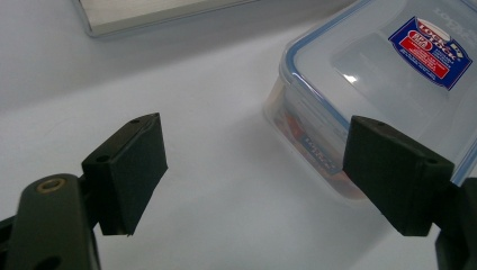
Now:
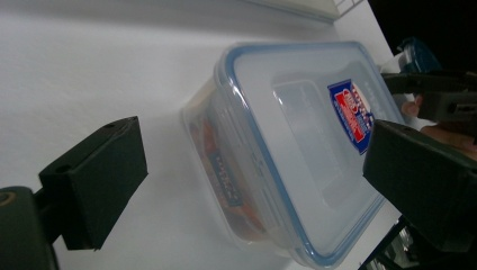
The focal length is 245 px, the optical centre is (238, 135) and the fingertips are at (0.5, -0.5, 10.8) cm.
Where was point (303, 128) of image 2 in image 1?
[375, 90]
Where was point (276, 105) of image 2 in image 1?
[342, 80]
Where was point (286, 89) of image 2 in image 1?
[346, 61]
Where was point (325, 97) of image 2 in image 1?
[389, 50]
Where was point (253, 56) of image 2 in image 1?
[308, 46]
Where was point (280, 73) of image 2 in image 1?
[337, 50]
